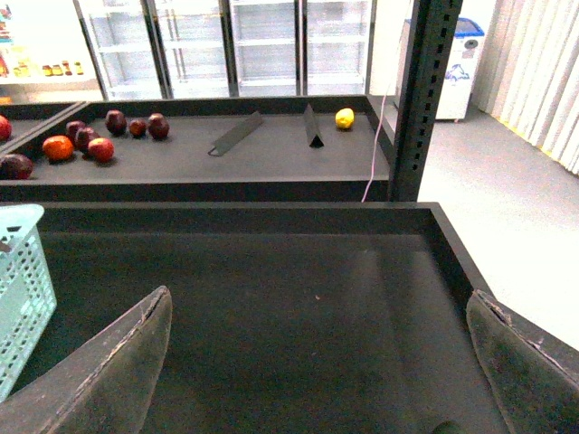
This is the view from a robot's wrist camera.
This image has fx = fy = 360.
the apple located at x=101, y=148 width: 7.6cm
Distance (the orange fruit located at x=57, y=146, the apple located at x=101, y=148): 15.1cm
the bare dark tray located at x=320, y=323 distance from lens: 60.6cm
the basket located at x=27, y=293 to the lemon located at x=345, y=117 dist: 111.2cm
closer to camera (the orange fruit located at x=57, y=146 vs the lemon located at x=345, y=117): the orange fruit
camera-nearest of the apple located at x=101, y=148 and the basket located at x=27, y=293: the basket
